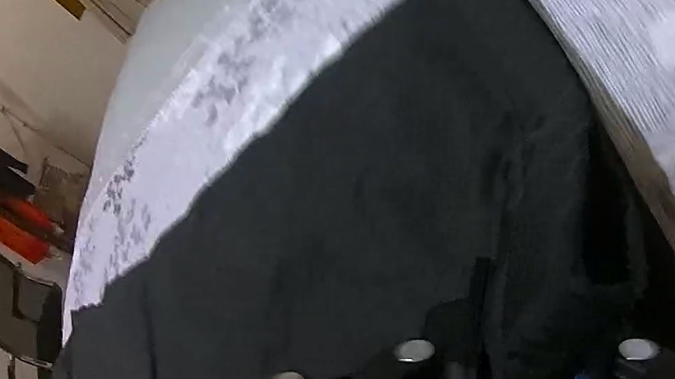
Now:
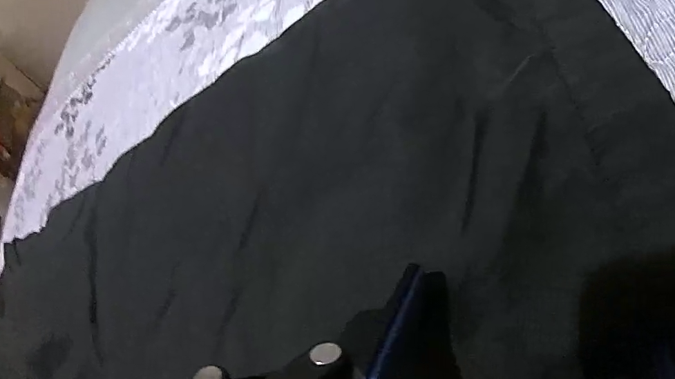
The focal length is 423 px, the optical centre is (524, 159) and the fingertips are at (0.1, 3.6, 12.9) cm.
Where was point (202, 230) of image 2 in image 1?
[241, 301]
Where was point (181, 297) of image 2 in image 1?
[230, 360]
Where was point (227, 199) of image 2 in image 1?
[258, 272]
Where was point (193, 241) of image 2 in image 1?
[235, 310]
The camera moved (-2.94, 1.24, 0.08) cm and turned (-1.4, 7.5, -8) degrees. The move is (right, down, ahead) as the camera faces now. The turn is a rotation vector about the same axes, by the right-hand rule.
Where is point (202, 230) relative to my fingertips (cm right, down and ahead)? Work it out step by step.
Same point in image 1: (241, 301)
Lens distortion: too large to triangulate
Estimated depth ≈ 15.8 cm
Right of the camera ≈ -15.5 cm
Down from the camera ≈ 3.5 cm
Offset = (right, down, depth) - fingertips = (-15.5, 3.5, 15.8) - (0.1, 3.6, 12.9) = (-15.6, -0.1, 2.9) cm
Would the fingertips close on that exact spot? no
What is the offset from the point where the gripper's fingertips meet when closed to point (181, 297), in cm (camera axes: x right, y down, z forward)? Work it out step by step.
Same point in image 1: (230, 360)
Lens distortion: too large to triangulate
Estimated depth ≈ 14.5 cm
Right of the camera ≈ -16.5 cm
Down from the camera ≈ 6.7 cm
Offset = (right, down, depth) - fingertips = (-16.5, 6.7, 14.5) - (0.1, 3.6, 12.9) = (-16.6, 3.1, 1.6) cm
Would the fingertips close on that exact spot? no
